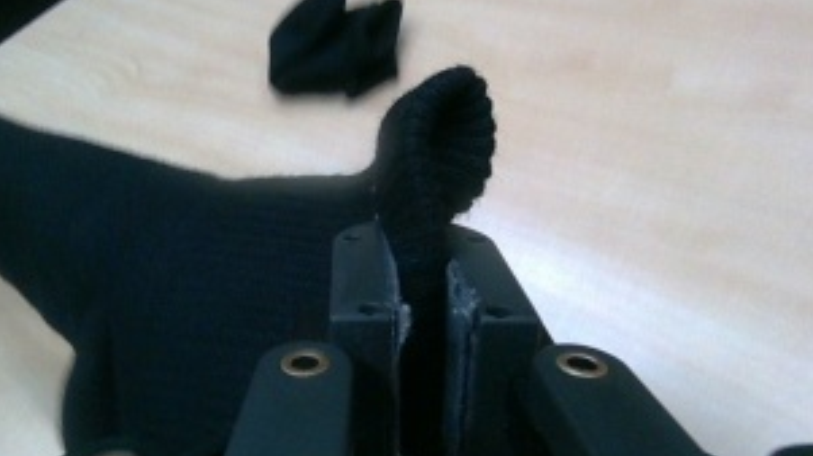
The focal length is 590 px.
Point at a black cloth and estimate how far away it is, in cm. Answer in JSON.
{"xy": [333, 41], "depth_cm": 33.9}
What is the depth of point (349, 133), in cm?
32.1
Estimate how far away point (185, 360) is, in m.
0.106
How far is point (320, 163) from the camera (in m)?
0.312
